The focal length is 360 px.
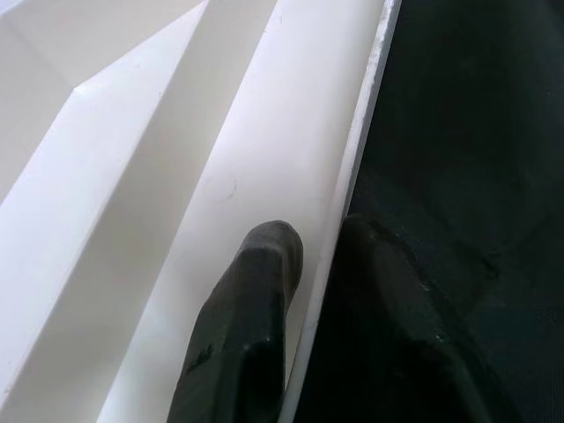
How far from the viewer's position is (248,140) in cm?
15.7

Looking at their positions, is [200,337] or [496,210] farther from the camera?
[496,210]

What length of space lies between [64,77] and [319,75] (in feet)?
0.58

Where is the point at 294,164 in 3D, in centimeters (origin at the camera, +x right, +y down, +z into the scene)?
(0.4, -2.1, 14.2)

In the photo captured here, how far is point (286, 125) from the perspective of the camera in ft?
0.51

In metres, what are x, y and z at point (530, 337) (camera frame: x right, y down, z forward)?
(0.061, 0.030, 0.085)

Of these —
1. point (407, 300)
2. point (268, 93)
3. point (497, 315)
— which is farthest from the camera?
point (268, 93)

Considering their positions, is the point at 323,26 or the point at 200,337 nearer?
the point at 200,337

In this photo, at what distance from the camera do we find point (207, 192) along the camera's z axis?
0.488 feet

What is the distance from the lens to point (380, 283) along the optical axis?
0.07 meters

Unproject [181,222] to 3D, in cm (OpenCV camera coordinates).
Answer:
(-4.4, 0.3, 14.6)

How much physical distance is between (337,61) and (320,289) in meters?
0.12

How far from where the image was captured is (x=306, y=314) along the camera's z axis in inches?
3.07

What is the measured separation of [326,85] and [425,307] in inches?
4.69

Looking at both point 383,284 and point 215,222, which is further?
point 215,222

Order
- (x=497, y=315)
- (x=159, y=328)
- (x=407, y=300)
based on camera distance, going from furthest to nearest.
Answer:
(x=159, y=328) → (x=497, y=315) → (x=407, y=300)

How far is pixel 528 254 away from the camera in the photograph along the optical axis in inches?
3.73

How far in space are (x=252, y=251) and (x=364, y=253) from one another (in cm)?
2.3

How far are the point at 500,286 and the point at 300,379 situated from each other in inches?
2.39

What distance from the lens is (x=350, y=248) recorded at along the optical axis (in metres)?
0.08

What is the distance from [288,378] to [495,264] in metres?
0.07

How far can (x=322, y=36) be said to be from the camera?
166 mm

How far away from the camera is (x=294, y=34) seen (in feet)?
0.58
